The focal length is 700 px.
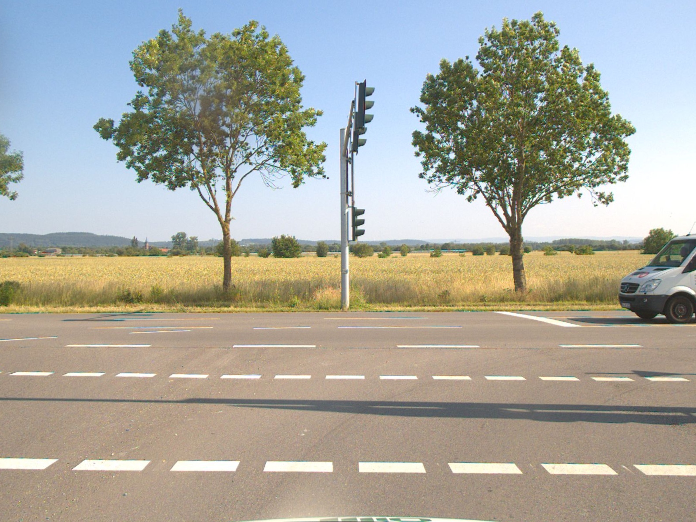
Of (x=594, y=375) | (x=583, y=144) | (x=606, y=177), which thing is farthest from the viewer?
(x=583, y=144)

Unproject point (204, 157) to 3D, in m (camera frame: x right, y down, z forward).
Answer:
(-7.44, -5.14, 36.35)

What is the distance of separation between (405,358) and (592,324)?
27.2 feet

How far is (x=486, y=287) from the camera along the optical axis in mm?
37966

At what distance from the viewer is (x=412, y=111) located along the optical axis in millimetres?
33495

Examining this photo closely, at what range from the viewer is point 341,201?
25.1m

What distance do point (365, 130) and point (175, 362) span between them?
13.1 m

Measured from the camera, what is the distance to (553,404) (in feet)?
24.4

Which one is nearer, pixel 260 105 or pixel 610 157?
pixel 610 157

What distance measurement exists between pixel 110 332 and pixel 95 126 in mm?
17954

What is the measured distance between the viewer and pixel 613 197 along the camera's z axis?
34.0 m

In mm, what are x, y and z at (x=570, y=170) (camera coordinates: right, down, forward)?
(9875, -3813, 31236)

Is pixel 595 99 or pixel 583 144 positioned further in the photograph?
pixel 583 144

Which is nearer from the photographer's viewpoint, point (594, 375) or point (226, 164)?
point (594, 375)

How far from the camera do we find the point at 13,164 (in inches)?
1391

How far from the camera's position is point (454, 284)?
37.4 meters

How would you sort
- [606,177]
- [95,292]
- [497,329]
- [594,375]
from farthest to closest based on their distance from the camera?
[95,292] > [606,177] > [497,329] > [594,375]

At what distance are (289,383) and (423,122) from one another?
26089 mm

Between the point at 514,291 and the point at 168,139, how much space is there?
58.0ft

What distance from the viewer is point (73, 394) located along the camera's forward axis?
25.9 feet

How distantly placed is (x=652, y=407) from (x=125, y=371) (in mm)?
6570

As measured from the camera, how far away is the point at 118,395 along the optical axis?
7.87 metres

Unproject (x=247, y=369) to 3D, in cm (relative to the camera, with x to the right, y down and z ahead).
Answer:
(-143, 146, 997)
